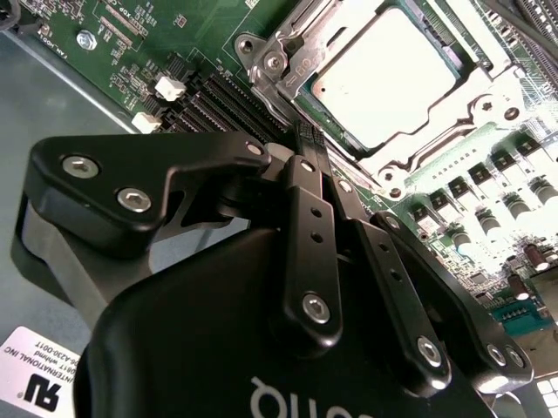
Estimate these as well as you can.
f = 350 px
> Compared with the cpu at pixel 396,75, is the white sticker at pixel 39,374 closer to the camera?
Yes.
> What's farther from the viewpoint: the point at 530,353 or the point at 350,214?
The point at 530,353.
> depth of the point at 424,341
7.5 centimeters.
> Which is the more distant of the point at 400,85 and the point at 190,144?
The point at 400,85.
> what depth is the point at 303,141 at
14.2 centimeters.
